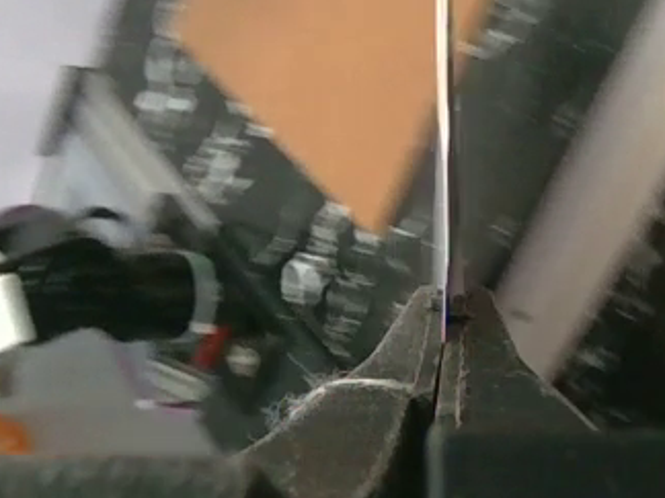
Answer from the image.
In the depth comparison of the spot at pixel (516,333) and the spot at pixel (181,193), the closer one is the spot at pixel (516,333).
In the depth comparison of the spot at pixel (419,390) and the spot at pixel (534,365), the closer one is the spot at pixel (419,390).
In the depth comparison of the spot at pixel (546,279) and the spot at pixel (419,234), the closer one is the spot at pixel (546,279).
Measured from the camera, the spot at pixel (466,95) is 19 inches away.
In the real scene, the spot at pixel (534,365) and the spot at pixel (419,390) are separated by 14 inches, point to point.
